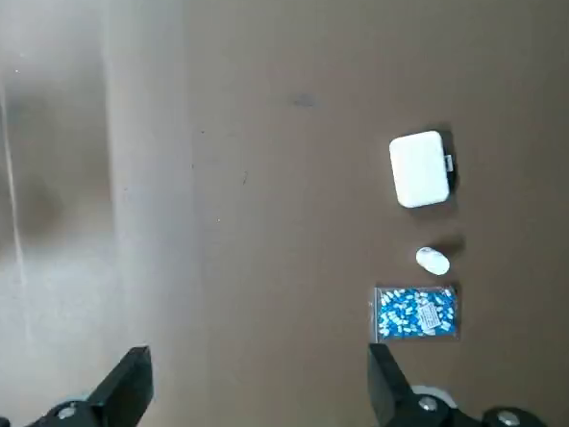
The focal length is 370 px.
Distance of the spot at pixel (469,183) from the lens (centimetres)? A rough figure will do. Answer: 59 cm
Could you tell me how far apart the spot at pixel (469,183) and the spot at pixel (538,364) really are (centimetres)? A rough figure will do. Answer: 34 cm
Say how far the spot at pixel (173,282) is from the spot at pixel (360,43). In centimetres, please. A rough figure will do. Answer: 48 cm
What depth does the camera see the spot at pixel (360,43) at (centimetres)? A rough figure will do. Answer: 57 cm
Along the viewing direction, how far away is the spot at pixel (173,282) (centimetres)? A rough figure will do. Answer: 61 cm
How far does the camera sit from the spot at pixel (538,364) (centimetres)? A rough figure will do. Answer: 63 cm
